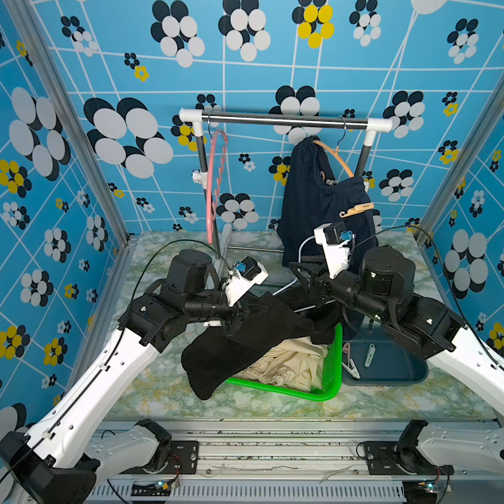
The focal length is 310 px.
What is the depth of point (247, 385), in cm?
77.4
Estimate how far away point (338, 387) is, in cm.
77.2
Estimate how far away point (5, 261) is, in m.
0.69
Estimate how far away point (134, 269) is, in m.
1.13
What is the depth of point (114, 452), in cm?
52.3
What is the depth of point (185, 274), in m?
0.49
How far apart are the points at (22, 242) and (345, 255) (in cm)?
73.3
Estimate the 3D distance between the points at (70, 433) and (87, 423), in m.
0.02
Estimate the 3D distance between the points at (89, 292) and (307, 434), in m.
0.80
